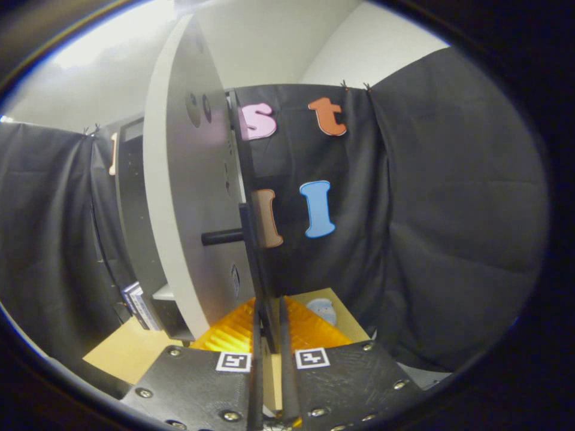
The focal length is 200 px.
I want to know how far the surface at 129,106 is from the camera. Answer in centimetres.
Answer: 70.4 centimetres.
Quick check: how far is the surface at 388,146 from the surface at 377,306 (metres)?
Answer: 1.126 metres.
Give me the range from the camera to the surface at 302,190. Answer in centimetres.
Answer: 92.1 centimetres.
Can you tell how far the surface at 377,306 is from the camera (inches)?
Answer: 42.8 inches.
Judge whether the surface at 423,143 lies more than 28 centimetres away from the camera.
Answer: Yes.
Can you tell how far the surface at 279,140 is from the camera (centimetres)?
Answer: 85.3 centimetres.
